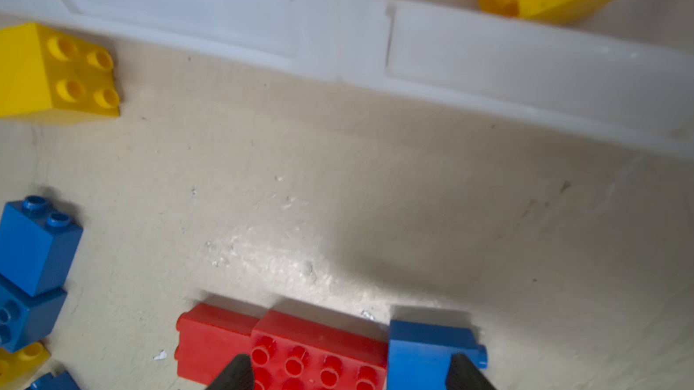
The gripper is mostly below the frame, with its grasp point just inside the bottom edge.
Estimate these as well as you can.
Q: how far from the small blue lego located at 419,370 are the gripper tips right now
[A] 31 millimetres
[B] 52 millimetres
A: [B]
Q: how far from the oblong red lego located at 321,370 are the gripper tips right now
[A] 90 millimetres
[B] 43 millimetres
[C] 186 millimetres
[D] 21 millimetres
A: [B]
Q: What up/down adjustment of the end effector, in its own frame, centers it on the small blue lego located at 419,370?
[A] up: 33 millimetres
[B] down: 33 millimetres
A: [B]
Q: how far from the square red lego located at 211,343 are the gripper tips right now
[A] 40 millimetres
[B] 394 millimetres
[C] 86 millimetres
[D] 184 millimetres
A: [C]
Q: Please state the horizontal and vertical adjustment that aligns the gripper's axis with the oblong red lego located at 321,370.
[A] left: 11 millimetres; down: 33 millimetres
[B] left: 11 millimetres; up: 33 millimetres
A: [A]
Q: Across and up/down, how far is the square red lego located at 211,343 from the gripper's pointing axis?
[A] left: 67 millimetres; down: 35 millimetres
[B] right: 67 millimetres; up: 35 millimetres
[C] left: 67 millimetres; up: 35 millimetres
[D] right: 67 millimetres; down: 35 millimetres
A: [A]
